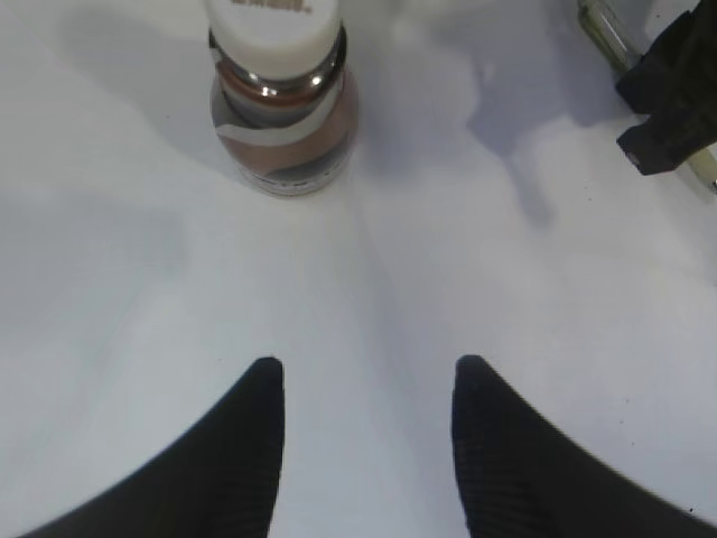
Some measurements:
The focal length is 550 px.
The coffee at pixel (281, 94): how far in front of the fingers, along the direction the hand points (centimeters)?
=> 5.8 cm
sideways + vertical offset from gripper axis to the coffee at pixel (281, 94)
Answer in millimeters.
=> left 24 mm, up 58 mm
